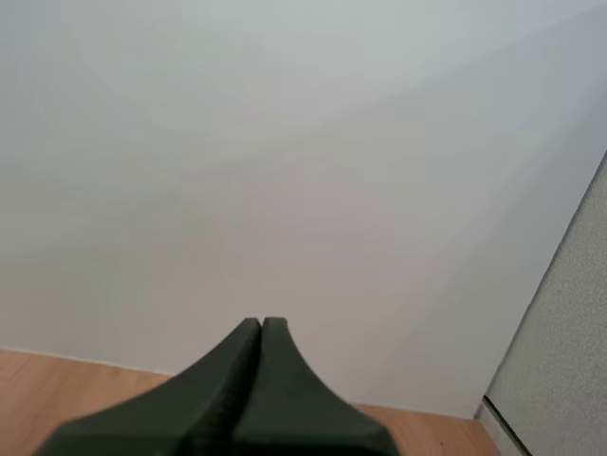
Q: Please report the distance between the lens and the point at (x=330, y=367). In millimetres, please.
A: 515
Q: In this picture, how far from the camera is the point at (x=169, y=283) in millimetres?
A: 448
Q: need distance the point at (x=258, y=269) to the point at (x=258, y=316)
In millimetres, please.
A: 67
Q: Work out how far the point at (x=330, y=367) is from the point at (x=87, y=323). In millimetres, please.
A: 322
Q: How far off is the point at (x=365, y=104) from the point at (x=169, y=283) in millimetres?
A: 311
